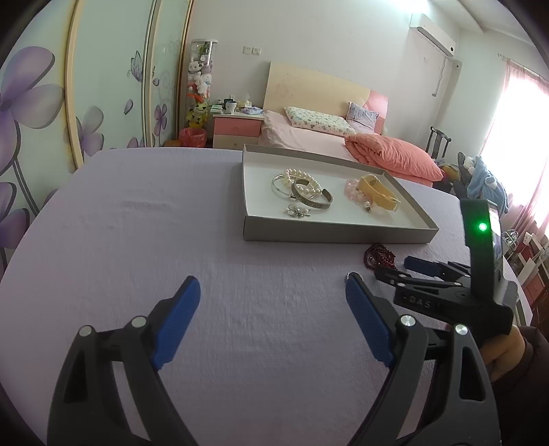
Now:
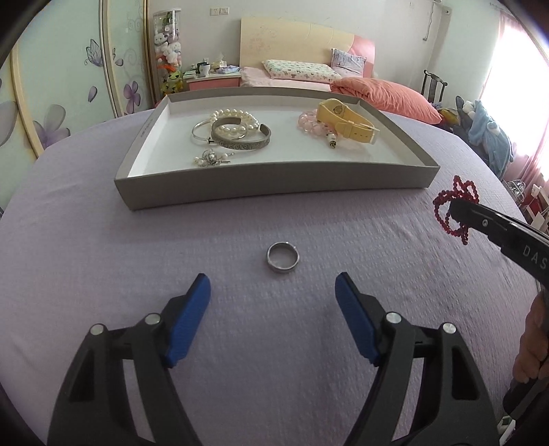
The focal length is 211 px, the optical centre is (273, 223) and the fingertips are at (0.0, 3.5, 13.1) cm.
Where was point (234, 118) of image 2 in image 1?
[304, 180]
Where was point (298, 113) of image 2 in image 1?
[342, 180]
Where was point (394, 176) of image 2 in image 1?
[408, 236]
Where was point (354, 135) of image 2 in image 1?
[384, 205]
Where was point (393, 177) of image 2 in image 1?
[407, 236]
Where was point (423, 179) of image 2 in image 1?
[427, 237]
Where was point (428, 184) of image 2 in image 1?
[429, 241]
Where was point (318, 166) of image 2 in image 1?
[364, 227]
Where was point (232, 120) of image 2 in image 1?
[302, 181]
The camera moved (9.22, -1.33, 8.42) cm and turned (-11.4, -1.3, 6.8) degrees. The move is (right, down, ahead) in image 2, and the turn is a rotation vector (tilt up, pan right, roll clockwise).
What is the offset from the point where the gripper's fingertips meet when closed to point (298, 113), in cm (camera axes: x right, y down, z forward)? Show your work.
In image 1: (342, 180)
Lens distortion: noticeable, but triangulation still works here
Without the rotation = (342, 180) rotated by (11.4, 1.3, -6.8) degrees = (344, 124)
Disparity in x = 344 - 298 = 46 px
Pixels from centre = 344 - 273 = 71 px
Depth = (focal length * move right - pixels from centre * move ahead) / disparity = (211 * 9.22 - 71 * 8.42) / 46 = (1945.42 - 597.82) / 46 = 1347.6 / 46 = 29.3 cm
Right of the camera ~ 3.8 cm
Down from the camera ~ -17.1 cm
From the fingertips = (right, down, depth) - fingertips = (3.8, -17.1, 29.3) - (0.0, 3.5, 13.1) = (3.8, -20.6, 16.2) cm
Between the fingers? no
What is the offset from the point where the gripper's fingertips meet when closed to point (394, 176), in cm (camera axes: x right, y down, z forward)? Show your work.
In image 1: (408, 236)
Lens distortion: too large to triangulate
Estimated depth ~ 17.9 cm
Right of the camera ~ 11.9 cm
Down from the camera ~ -4.6 cm
From the fingertips = (right, down, depth) - fingertips = (11.9, -4.6, 17.9) - (0.0, 3.5, 13.1) = (11.9, -8.1, 4.8) cm
Between the fingers? no
